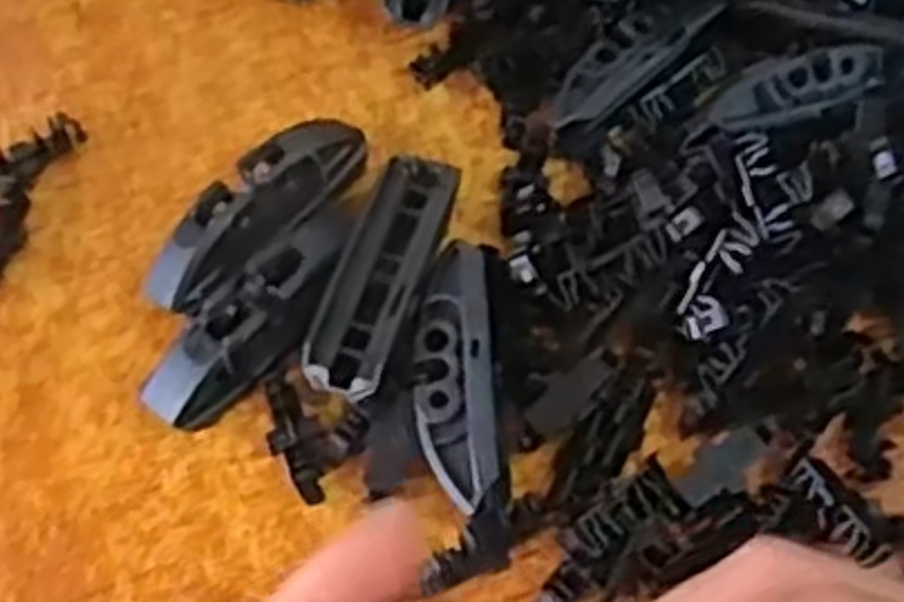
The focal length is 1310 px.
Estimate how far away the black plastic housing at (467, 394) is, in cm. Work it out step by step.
Edges: (448, 245), (477, 575)
True size ≈ 8.2 cm
Size in the image = √((477 − 448)² + (575 − 245)²) = 331 px
Distance = focal length × true size / size in the image = 1310 × 8.2 / 331 = 32.5 cm
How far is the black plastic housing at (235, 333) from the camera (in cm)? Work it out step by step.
Edges: (143, 403), (352, 220)
True size ≈ 7.3 cm
Size in the image = √((352 − 143)² + (403 − 220)²) = 278 px
Distance = focal length × true size / size in the image = 1310 × 7.3 / 278 = 34.4 cm
